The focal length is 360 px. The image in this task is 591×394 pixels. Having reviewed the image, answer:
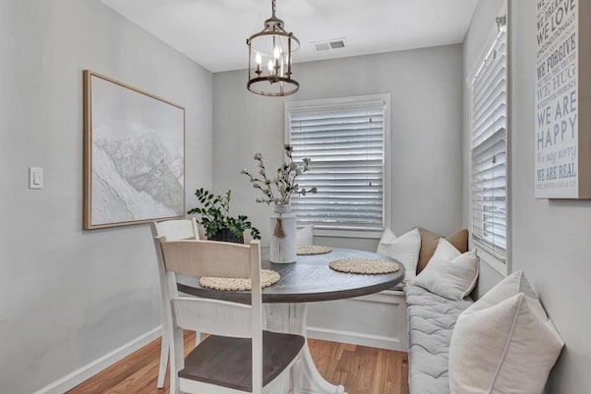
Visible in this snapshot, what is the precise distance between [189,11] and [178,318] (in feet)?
7.13

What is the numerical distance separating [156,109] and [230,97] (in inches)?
40.0

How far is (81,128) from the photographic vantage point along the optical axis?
2.25 metres

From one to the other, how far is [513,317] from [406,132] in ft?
7.78

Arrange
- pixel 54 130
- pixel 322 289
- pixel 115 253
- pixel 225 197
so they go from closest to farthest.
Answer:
1. pixel 322 289
2. pixel 54 130
3. pixel 115 253
4. pixel 225 197

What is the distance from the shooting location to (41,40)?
2.00 m

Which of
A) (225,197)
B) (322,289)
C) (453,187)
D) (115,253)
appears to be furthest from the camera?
(225,197)

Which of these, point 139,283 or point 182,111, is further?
point 182,111

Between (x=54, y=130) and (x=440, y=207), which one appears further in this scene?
(x=440, y=207)

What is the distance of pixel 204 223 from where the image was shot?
126 inches

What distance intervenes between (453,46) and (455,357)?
108 inches

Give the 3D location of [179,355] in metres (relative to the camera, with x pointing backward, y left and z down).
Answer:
(-1.36, 0.44, 0.61)

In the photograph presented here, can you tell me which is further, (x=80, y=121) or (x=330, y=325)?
(x=330, y=325)

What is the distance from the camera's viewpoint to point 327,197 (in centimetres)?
345

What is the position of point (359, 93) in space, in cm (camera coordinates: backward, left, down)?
(-332, -59, -96)

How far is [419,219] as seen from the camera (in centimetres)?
317

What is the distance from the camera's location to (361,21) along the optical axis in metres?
2.68

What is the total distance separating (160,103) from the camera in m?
2.96

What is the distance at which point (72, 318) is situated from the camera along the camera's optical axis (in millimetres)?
2186

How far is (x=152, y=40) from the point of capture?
9.54 feet

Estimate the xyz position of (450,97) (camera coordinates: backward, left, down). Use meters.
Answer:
(-3.08, -1.34, -0.85)

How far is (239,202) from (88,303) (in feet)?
5.75

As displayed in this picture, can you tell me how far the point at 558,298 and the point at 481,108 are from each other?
5.03ft
